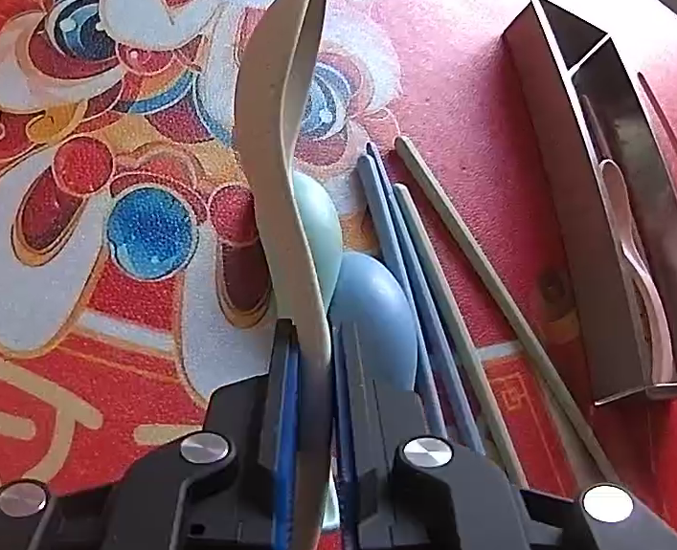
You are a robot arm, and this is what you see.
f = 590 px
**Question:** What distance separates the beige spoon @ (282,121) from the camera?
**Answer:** around 125 millimetres

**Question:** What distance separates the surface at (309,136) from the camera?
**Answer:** around 268 millimetres

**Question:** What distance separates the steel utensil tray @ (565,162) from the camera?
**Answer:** around 323 millimetres

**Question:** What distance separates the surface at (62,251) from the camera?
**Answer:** around 194 millimetres

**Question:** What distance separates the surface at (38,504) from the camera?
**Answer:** around 67 millimetres

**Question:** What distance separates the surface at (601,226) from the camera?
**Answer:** around 289 millimetres

